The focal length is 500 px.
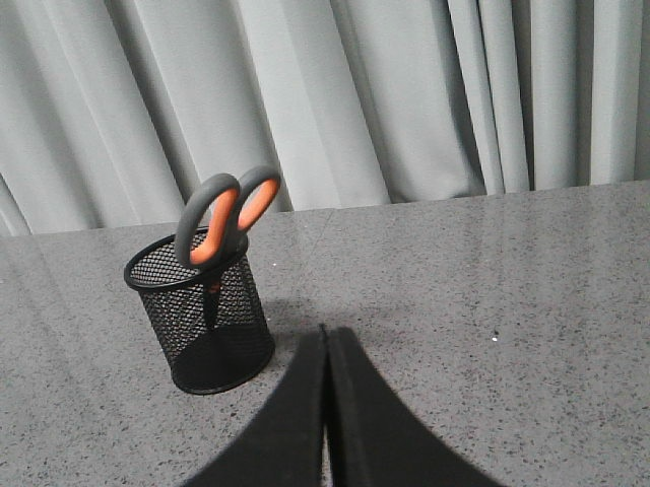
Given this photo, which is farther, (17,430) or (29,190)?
(29,190)

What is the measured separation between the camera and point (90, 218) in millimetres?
755

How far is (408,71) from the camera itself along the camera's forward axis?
0.581 m

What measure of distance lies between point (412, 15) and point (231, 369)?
1.381 feet

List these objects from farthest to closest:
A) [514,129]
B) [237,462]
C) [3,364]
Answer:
[514,129] > [3,364] > [237,462]

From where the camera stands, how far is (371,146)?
0.614 meters

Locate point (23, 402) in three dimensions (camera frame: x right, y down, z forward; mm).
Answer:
(-242, 135, 398)

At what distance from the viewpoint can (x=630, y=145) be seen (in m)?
0.542

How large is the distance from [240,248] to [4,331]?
1.088 feet

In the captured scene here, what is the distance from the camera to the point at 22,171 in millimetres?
719

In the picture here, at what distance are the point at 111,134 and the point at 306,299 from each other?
14.92 inches

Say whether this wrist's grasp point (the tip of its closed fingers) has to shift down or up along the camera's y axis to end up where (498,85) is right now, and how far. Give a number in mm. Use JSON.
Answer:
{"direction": "up", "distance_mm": 191}

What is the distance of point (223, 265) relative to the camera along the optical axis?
0.324 m

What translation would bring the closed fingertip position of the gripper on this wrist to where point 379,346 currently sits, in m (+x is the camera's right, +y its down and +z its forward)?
(0.037, 0.053, 0.257)

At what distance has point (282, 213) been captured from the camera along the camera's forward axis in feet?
2.129

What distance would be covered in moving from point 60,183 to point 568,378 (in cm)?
69.4

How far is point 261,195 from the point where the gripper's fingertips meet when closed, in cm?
22.0

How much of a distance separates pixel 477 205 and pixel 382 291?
0.186m

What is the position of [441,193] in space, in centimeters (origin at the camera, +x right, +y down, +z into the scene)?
(14.5, -5.2, 64.4)

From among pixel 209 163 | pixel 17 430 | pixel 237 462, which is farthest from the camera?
pixel 209 163

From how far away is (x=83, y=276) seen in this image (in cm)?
59.5

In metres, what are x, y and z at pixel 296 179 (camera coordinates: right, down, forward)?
(-0.043, -0.070, 0.643)

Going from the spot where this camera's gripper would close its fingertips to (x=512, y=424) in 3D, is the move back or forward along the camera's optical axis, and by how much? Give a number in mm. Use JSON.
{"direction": "forward", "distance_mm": 171}

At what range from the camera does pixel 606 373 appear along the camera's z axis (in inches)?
12.12

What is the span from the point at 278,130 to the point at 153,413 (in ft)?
1.223

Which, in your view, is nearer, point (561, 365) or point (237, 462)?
point (237, 462)

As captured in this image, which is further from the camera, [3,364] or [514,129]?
[514,129]
